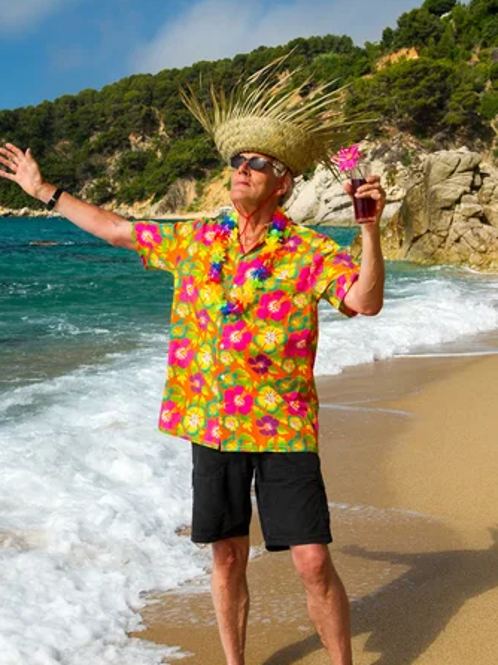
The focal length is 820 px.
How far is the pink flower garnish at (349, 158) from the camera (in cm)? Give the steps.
Edge pixels: (333, 164), (360, 144)
Actual size ≈ 10.0 cm
Size in the image = √((360 - 333)² + (164 - 144)²) = 34 px
Depth = focal length × actual size / size in the image = 820 × 10.0 / 34 = 241.2 cm
